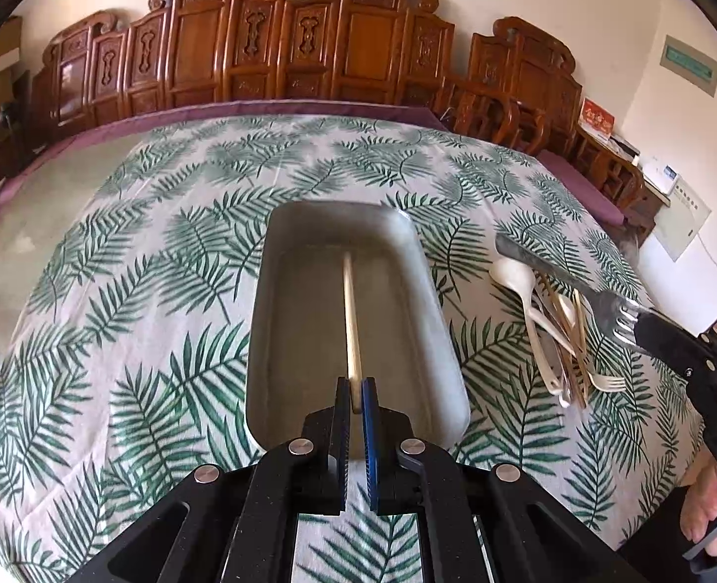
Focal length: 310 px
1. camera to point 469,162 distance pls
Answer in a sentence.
Point 469,162 has a depth from the camera of 20.4 inches.
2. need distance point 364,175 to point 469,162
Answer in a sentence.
The distance of point 364,175 from point 469,162 is about 9.7 inches.
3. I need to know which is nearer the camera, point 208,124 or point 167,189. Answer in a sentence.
Point 208,124 and point 167,189 differ in depth, and the closer of them is point 167,189.
